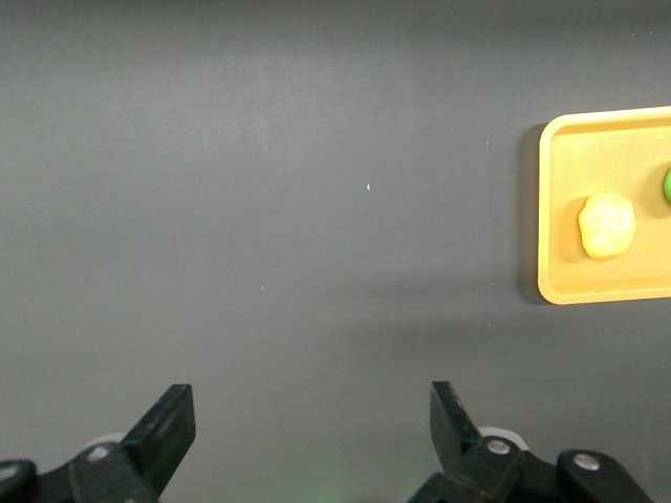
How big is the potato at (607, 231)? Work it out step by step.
Actual size ≈ 9.1 cm
Edge pixels: (607, 193), (607, 259)
Apparent size = 259 - 193 = 66 px
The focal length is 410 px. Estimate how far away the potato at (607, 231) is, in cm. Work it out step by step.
Depth = focal length × actual size / apparent size = 410 × 9.1 / 66 = 56.5 cm
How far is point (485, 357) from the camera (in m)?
0.637
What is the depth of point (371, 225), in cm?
60.2
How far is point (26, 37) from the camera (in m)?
0.561
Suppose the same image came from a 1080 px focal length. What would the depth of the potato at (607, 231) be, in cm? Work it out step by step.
Depth = focal length × actual size / apparent size = 1080 × 9.1 / 66 = 148.9 cm
